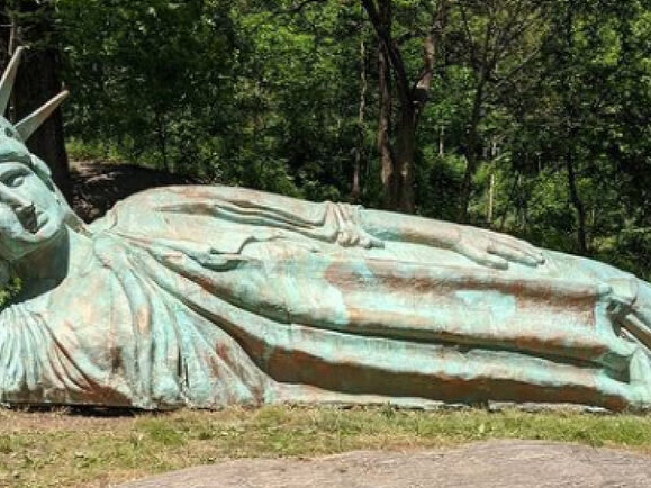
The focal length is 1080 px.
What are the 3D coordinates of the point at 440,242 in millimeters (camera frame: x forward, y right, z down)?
(7005, 747, -11)

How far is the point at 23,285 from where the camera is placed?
670 cm

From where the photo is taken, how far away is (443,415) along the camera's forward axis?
6288 millimetres

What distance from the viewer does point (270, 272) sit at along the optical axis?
6547 mm

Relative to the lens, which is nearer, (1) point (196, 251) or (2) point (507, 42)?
(1) point (196, 251)

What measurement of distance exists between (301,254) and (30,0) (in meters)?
5.55

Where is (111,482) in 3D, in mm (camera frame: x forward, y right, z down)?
(4938, -970, 1086)

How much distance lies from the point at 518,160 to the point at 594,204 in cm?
173

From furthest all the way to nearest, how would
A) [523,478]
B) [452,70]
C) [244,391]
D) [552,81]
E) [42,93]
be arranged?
[452,70] > [552,81] > [42,93] > [244,391] > [523,478]

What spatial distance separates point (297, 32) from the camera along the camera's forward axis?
17790 mm

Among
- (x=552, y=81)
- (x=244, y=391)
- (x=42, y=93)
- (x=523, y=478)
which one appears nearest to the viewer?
(x=523, y=478)

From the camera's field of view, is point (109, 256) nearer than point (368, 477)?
No

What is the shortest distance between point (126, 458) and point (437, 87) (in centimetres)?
1532

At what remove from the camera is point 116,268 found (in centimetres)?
653

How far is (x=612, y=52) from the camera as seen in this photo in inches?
623

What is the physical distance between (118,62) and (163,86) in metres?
0.70

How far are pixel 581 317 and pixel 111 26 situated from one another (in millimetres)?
7124

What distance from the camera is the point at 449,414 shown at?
6330 millimetres

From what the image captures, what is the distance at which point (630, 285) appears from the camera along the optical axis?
6792 mm

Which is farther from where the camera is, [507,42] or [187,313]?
[507,42]

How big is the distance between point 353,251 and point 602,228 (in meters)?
14.3

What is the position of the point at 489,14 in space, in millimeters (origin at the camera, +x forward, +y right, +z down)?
(12618, 1928, -2701)

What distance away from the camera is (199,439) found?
5.67 metres
